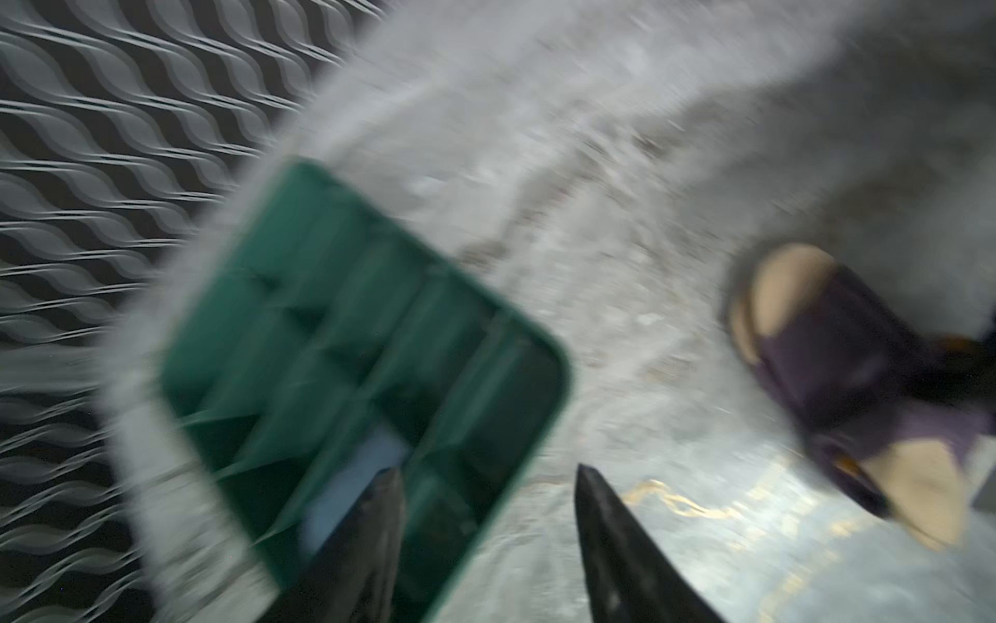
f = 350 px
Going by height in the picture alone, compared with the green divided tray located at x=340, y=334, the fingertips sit lower.
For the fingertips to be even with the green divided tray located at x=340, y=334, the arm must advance 18.9 cm.
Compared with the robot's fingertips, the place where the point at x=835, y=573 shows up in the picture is lower.
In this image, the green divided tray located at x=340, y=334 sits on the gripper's left.
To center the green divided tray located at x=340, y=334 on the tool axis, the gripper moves 12.3 cm left and 7.3 cm down.
